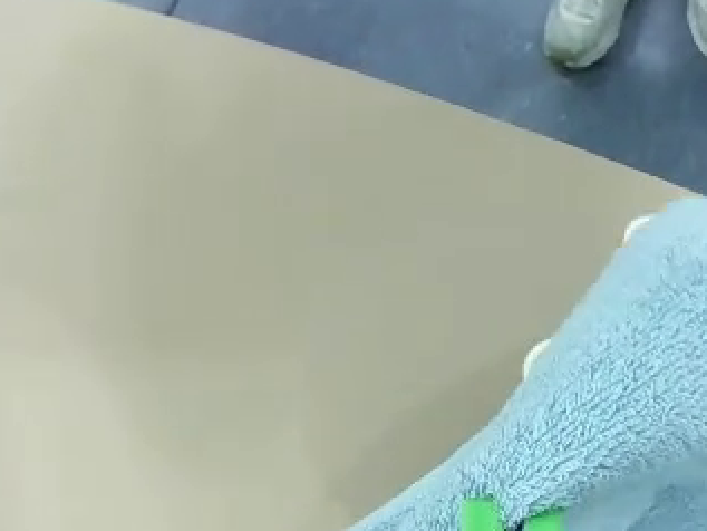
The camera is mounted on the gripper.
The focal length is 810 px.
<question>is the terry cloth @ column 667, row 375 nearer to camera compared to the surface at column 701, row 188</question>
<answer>Yes</answer>
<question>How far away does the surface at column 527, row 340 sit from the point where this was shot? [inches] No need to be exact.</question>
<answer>I'd estimate 13 inches.</answer>
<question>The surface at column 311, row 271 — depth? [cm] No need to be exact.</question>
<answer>Somewhere near 38 centimetres.</answer>
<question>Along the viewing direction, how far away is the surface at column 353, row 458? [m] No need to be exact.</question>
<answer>I'd say 0.35 metres.</answer>
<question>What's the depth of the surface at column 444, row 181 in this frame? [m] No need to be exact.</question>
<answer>The surface at column 444, row 181 sits about 0.37 metres away.</answer>
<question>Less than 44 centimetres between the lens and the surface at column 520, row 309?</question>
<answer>Yes</answer>
